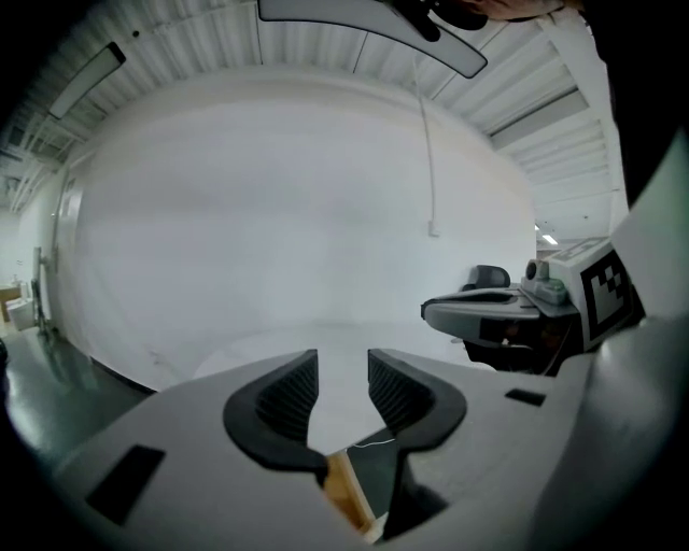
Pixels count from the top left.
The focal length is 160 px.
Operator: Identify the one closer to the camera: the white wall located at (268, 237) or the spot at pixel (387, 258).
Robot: The white wall located at (268, 237) is in front.
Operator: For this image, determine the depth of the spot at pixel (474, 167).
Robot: The spot at pixel (474, 167) sits about 99.7 cm away.
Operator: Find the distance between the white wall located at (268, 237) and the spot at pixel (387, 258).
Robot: Roughly 61.4 cm in a straight line.
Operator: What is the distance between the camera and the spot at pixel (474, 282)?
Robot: The camera is 100.0 cm from the spot at pixel (474, 282).
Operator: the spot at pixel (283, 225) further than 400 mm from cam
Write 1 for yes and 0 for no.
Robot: 1
